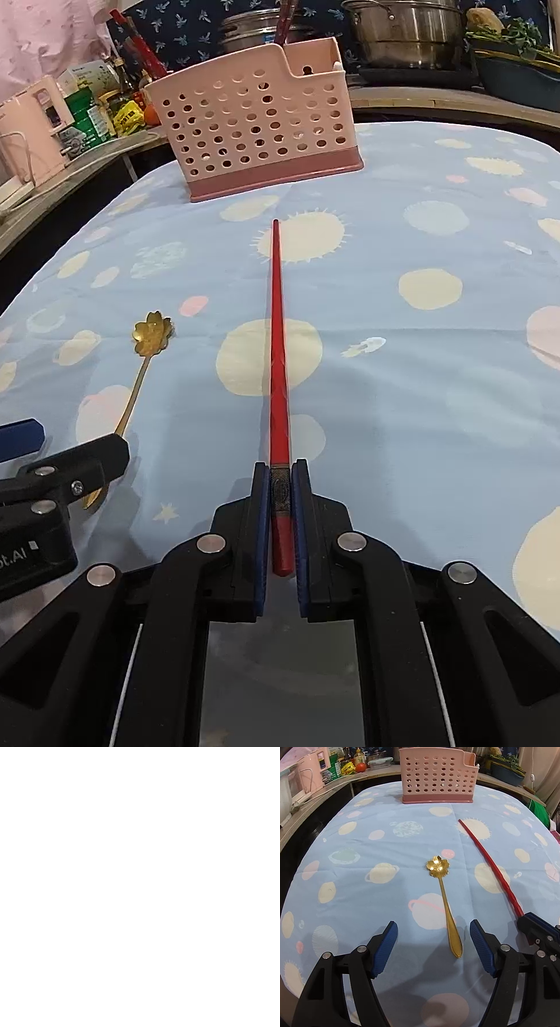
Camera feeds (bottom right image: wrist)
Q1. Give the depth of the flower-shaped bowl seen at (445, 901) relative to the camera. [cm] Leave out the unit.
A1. 14.5

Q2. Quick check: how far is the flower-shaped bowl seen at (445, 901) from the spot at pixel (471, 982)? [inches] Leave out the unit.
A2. 3.7

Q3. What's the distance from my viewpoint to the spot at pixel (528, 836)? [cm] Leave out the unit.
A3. 20.9

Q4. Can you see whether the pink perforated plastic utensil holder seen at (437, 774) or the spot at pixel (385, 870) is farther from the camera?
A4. pink perforated plastic utensil holder seen at (437, 774)

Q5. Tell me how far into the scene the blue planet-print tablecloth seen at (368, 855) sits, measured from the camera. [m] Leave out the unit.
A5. 0.188

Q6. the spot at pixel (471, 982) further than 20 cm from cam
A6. no

